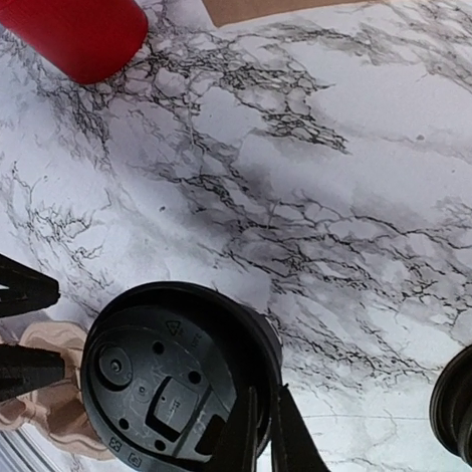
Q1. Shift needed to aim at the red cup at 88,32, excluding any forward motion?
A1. The gripper is lined up with the red cup at 88,32 once it moves 14.9 cm to the left and 13.4 cm up.

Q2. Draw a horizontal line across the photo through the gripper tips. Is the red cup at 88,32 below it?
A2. No.

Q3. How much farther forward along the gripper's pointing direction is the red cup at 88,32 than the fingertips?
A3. In the pointing direction, the distance still to close between the jaws and the red cup at 88,32 is 23.3 cm.

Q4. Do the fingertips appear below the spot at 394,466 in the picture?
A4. No.

